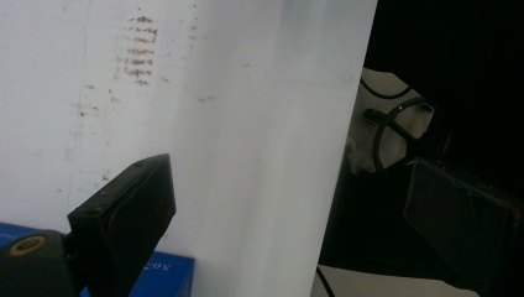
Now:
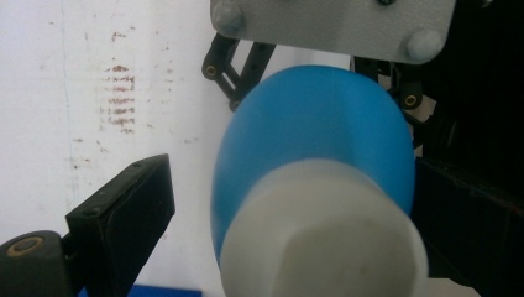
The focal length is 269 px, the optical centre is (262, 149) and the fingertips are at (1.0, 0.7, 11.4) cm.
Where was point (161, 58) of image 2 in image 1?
[187, 14]
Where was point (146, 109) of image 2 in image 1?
[164, 63]
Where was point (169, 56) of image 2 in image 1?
[196, 13]
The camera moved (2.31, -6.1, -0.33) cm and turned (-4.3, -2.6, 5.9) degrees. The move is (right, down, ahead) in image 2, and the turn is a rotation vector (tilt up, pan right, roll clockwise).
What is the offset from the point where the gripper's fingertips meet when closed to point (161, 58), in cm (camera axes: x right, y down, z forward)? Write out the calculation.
Match in image 1: (187, 14)
Lens distortion: small
With the camera's turn undone = (187, 14) rotated by (4.3, 2.6, -5.9) degrees = (182, -2)
Parallax in y = -2 - 58 = -60 px
Pixels from centre = -2 - 149 = -151 px
Depth = (focal length · move down - pixels from centre · move ahead) / parallax = (269 · (-6.1) - (-151) · (-0.33)) / (-60) = (-1640.9 - 49.83) / (-60) = -1690.73 / (-60) = 28.2 cm
Right of the camera = (x - centre x) · depth / focal length = (161 - 262) · 28.2 / 269 = -10.6 cm
Down from the camera = (y - centre y) · depth / focal length = (58 - 149) · 28.2 / 269 = -9.5 cm
From the fingertips = (right, down, depth) - fingertips = (-10.6, -9.5, 28.2) - (1.0, 0.7, 11.4) = (-11.6, -10.2, 16.8) cm
Would closing now pinch that exact spot? no
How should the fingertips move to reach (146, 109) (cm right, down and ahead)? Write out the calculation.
Match in image 1: (164, 63)
Lens distortion: small
With the camera's turn undone = (164, 63) rotated by (4.3, 2.6, -5.9) degrees = (166, 52)
Parallax in y = 52 - 109 = -57 px
Pixels from centre = 52 - 149 = -97 px
Depth = (focal length · move down - pixels from centre · move ahead) / parallax = (269 · (-6.1) - (-97) · (-0.33)) / (-57) = (-1640.9 - 32.01) / (-57) = -1672.91 / (-57) = 29.3 cm
Right of the camera = (x - centre x) · depth / focal length = (146 - 262) · 29.3 / 269 = -12.6 cm
Down from the camera = (y - centre y) · depth / focal length = (109 - 149) · 29.3 / 269 = -4.4 cm
From the fingertips = (right, down, depth) - fingertips = (-12.6, -4.4, 29.3) - (1.0, 0.7, 11.4) = (-13.6, -5.1, 17.9) cm
Would closing now pinch that exact spot? no
